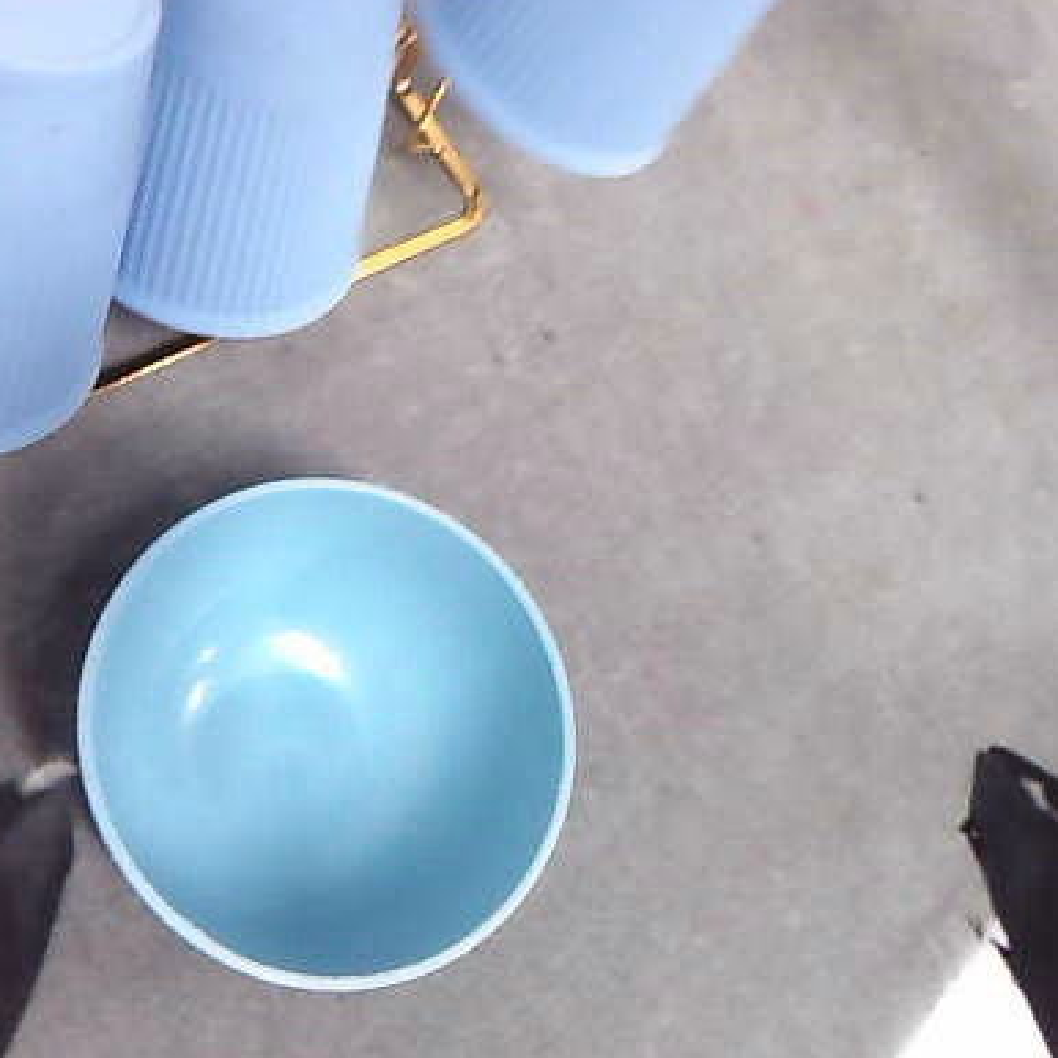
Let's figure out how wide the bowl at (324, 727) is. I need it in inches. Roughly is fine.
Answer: 5 in wide.
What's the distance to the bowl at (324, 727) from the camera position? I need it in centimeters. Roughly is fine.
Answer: It's roughly 34 cm from the lens.
